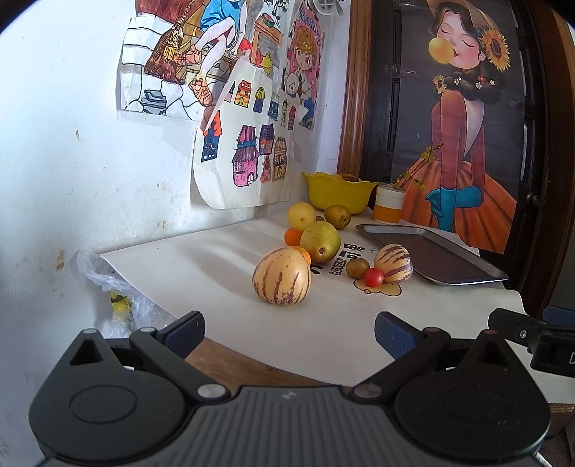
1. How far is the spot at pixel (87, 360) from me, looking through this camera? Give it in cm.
6.8
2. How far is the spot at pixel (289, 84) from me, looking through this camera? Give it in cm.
52.4
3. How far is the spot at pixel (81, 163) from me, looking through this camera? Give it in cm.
18.3
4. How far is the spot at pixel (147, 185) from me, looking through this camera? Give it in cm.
27.0
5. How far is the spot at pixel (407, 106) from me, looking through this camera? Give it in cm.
85.4
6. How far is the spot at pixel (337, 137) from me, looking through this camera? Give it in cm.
79.4
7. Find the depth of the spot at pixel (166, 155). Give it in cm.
28.4
